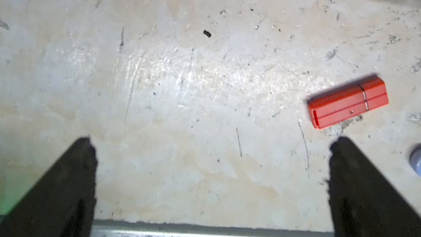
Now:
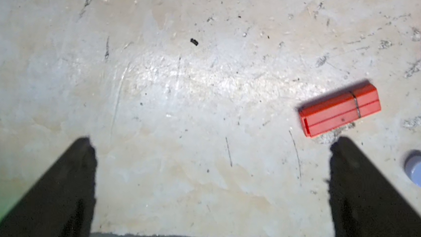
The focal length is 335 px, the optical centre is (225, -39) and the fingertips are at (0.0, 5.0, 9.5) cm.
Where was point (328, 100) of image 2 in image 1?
[337, 93]
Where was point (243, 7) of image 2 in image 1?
[256, 0]
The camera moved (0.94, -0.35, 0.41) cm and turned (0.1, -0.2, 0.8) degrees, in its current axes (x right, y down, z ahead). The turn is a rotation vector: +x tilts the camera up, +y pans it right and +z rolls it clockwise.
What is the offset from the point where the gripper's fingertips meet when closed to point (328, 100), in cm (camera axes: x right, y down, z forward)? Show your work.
In image 1: (337, 93)
Lens distortion: small
Without the rotation = (337, 93) rotated by (-0.1, 0.2, -0.8) degrees = (340, 92)
Shift in x = 340 − 328 = 12 px
Pixels from centre = 340 − 225 = 115 px
Depth = (focal length × move right − pixels from centre × move ahead) ÷ shift = (335 × 0.94 − 115 × 0.41) ÷ 12 = (314.9 − 47.15) ÷ 12 = 267.75 ÷ 12 = 22.3 cm
Right of the camera ≈ 6.9 cm
Down from the camera ≈ 8.6 cm
Offset = (right, down, depth) − fingertips = (6.9, 8.6, 22.3) − (0.0, 5.0, 9.5) = (6.9, 3.6, 12.8) cm
Would the fingertips close on that exact spot? no
